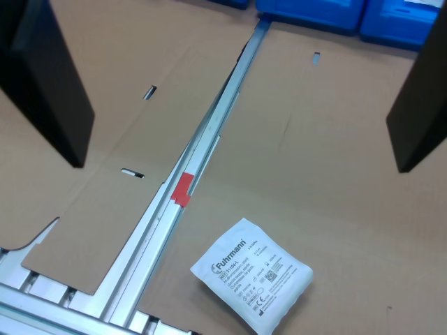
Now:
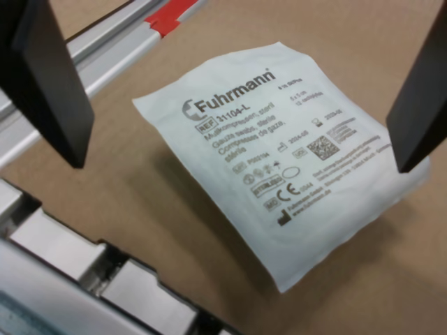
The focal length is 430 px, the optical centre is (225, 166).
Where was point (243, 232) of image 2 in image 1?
[247, 321]
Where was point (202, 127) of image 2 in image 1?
[221, 276]
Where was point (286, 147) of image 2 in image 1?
[256, 278]
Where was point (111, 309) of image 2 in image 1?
out of view
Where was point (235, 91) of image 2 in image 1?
[230, 254]
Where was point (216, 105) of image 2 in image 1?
[224, 264]
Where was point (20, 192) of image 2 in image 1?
[148, 316]
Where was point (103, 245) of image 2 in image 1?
[190, 331]
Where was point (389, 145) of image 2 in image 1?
[296, 269]
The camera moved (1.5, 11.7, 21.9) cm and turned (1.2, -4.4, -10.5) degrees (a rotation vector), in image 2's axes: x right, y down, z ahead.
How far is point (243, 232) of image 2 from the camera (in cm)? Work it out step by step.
Match in image 1: (247, 321)
Lens distortion: small
Corrected for the turn = (247, 321) rotated by (-1.2, 4.4, 10.5) degrees = (251, 336)
Disparity in y = 336 - 232 = 104 px
Pixels from centre = 336 - 166 = 170 px
Depth = (focal length * move down - pixels from centre * move ahead) / disparity = (430 * 11.7 - 170 * 21.9) / 104 = (5031 - 3723) / 104 = 1308 / 104 = 12.6 cm
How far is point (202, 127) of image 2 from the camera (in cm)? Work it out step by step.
Match in image 1: (221, 276)
Lens distortion: small
Corrected for the turn = (221, 276) rotated by (-1.2, 4.4, 10.5) degrees = (233, 286)
Disparity in y = 286 - 127 = 159 px
Pixels from centre = 286 - 166 = 120 px
Depth = (focal length * move down - pixels from centre * move ahead) / disparity = (430 * 11.7 - 120 * 21.9) / 159 = (5031 - 2628) / 159 = 2403 / 159 = 15.1 cm
